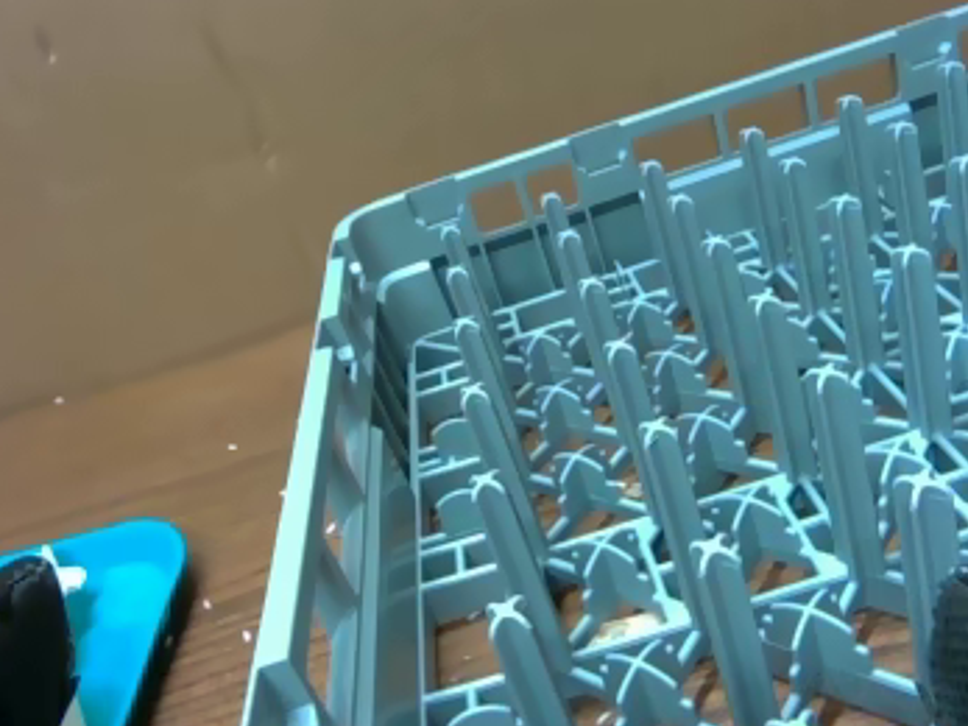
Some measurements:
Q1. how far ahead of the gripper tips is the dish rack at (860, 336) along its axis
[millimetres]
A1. 260

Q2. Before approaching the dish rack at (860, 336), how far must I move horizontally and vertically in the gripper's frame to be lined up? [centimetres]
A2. 14.9 right and 10.6 down

